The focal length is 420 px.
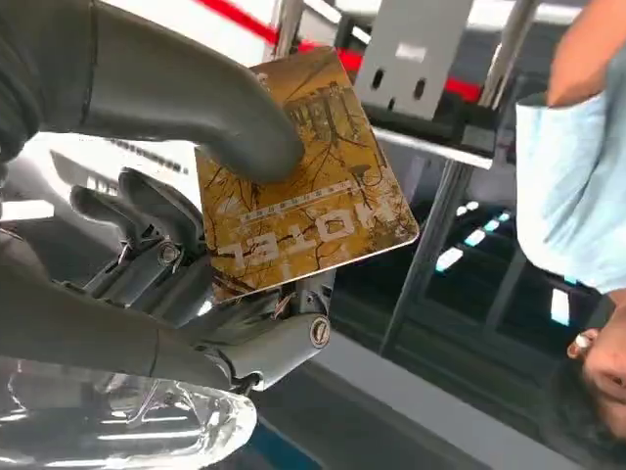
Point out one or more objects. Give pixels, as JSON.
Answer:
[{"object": "gold patterned card", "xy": [306, 187]}]

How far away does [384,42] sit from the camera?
99.1 centimetres

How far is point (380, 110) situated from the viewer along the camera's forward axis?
3.281 ft

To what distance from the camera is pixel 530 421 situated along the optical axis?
9.914 feet

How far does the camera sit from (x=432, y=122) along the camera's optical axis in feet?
3.219

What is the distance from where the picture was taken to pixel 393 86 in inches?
39.08

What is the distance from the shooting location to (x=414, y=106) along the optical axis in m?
0.986

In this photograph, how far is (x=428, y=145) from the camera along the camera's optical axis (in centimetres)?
96.6

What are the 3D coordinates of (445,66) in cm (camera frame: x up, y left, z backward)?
(38.2, -29.8, -97.1)

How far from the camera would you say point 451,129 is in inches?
38.51
